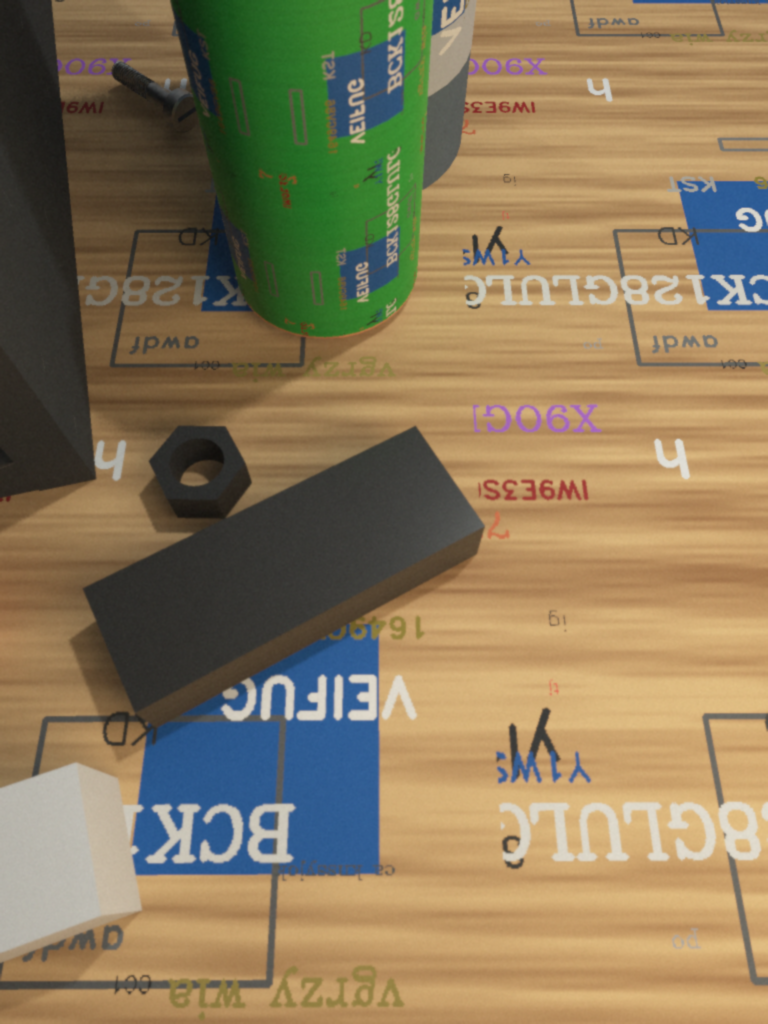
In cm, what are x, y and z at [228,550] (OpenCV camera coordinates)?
(-4.3, 1.1, 21.0)

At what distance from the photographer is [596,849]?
0.642 feet

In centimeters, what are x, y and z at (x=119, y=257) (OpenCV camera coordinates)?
(-9.9, -9.6, 28.4)

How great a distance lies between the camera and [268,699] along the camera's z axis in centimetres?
21.2

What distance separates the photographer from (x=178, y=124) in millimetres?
307

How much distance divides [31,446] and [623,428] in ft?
0.61

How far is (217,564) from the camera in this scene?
8.18 inches

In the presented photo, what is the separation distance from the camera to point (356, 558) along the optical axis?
0.684 feet

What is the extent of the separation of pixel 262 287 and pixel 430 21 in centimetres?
9.2

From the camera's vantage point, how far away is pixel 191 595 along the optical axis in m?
0.20

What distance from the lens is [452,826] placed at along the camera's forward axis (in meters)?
0.20

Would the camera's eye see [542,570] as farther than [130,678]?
Yes

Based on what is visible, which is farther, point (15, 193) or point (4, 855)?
point (15, 193)

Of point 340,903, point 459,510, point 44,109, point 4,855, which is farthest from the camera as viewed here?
point 44,109

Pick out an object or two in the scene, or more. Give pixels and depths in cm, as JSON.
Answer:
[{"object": "block", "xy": [281, 575], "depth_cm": 20.6}, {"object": "bolt", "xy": [153, 93], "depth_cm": 30.9}]

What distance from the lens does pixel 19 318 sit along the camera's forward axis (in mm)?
201

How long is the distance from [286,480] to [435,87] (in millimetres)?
147

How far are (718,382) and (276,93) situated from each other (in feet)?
0.56
